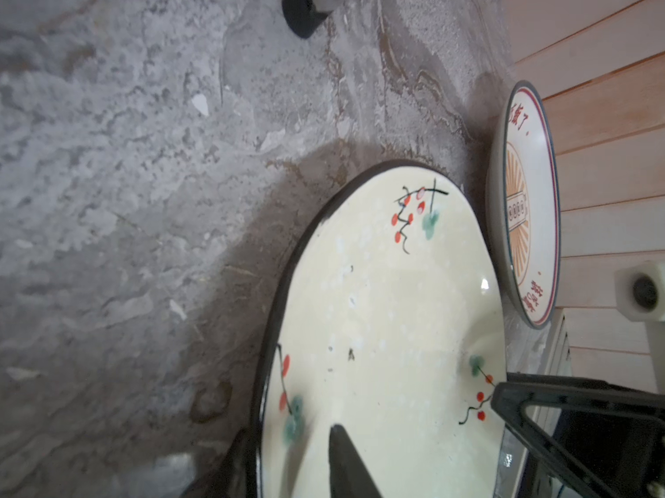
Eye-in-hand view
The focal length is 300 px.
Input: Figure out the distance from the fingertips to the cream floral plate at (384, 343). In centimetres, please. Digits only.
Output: 5.8
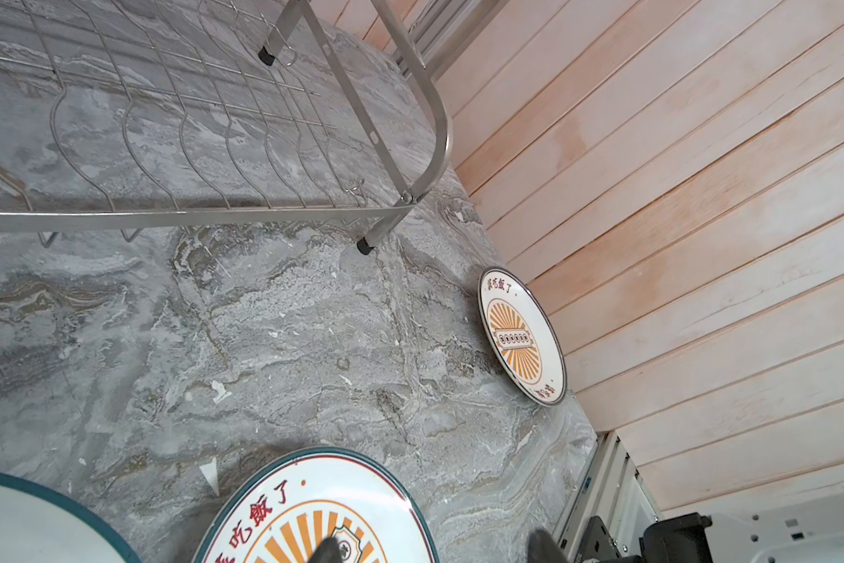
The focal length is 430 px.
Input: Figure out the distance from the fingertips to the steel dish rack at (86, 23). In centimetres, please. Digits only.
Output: 42.4
